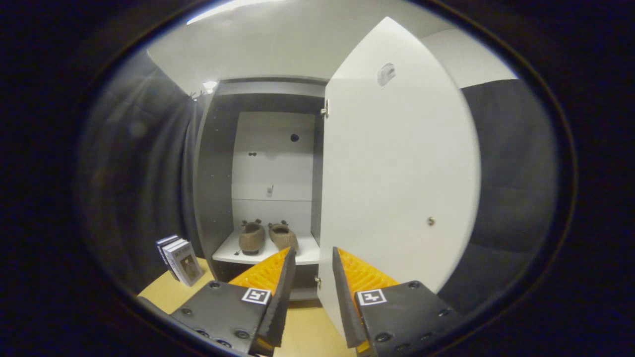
sensor-to-pixel column 271, row 237 distance - 49.3 cm
pixel column 235, row 294 camera depth - 5.7 cm
pixel column 266, row 216 depth estimate - 66.1 cm
pixel column 443, row 208 z-depth - 10.1 cm
pixel column 235, row 294 → pixel column 266, row 216 length - 64.1 cm
